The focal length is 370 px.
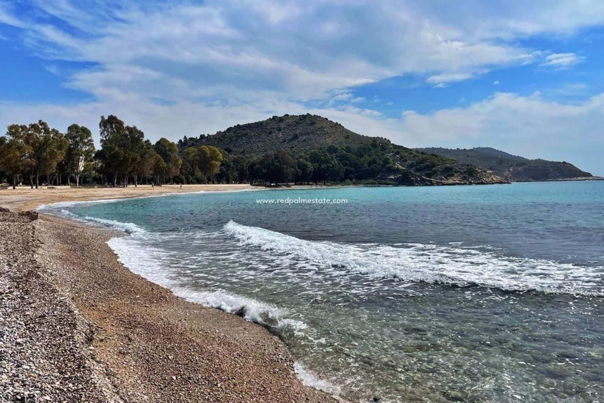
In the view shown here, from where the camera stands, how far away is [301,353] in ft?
20.1

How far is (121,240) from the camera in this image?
720 inches

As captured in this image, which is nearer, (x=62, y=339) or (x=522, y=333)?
(x=62, y=339)

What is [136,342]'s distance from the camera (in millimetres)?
5809

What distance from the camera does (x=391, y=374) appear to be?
17.7 feet

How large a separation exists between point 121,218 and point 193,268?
19.9 m

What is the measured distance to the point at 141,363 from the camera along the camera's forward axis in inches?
200

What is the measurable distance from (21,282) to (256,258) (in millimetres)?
7638

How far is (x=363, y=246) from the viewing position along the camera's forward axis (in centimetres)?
1628

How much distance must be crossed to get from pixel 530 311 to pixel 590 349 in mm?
1831

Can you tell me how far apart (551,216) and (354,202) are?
24.8 metres

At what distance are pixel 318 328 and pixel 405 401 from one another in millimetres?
2600

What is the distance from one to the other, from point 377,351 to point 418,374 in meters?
0.86

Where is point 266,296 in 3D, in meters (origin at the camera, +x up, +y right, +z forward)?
(-2.39, -0.90, 9.34)

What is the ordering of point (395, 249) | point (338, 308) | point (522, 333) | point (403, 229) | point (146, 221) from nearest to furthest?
1. point (522, 333)
2. point (338, 308)
3. point (395, 249)
4. point (403, 229)
5. point (146, 221)

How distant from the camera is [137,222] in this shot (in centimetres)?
2661

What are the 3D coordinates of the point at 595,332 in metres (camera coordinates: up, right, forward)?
(-2.40, 5.36, 6.73)

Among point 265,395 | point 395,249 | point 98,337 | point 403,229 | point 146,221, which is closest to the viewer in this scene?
point 265,395

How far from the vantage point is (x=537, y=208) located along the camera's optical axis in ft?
119

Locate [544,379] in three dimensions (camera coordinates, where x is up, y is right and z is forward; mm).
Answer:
(-2534, 3448, 5250)

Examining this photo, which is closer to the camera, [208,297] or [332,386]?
[332,386]

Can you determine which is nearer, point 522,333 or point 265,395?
point 265,395

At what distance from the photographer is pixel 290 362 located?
579cm
